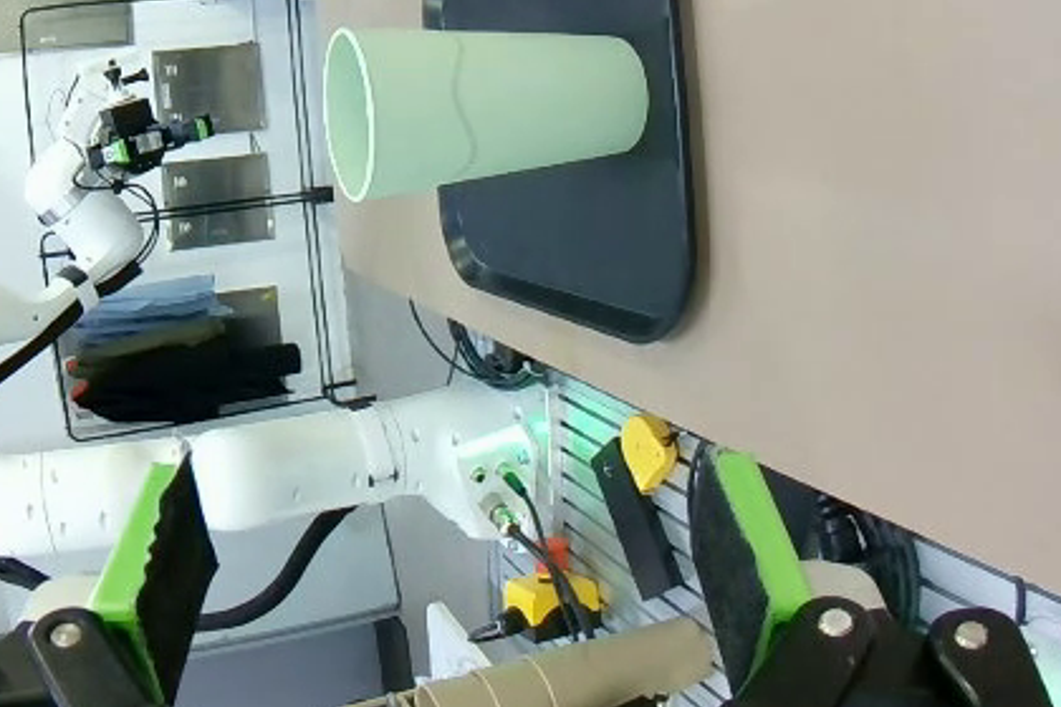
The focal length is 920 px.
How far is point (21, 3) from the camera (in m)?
3.808
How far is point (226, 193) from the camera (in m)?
4.202
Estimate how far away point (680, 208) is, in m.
0.451
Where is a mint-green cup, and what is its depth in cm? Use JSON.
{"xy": [430, 109], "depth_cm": 42.7}
